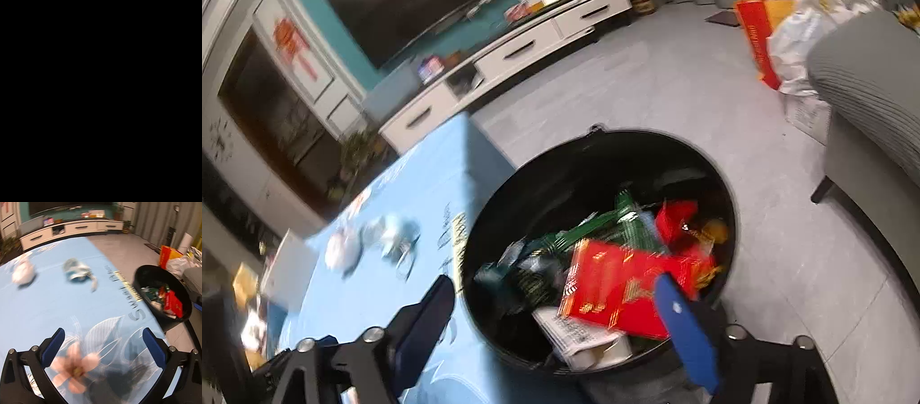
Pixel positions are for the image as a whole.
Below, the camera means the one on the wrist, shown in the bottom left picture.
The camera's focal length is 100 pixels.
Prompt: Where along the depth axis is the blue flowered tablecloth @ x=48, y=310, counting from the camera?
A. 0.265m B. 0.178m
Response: B.

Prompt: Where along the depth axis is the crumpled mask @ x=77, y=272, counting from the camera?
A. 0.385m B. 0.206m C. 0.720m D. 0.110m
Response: B.

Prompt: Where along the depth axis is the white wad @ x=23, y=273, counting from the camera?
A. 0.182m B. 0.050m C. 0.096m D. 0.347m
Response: A.

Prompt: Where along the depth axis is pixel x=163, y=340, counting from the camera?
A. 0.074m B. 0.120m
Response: A.

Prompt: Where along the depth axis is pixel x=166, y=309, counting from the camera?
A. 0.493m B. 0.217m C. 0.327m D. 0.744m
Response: B.

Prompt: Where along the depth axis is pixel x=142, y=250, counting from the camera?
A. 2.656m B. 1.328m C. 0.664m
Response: B.

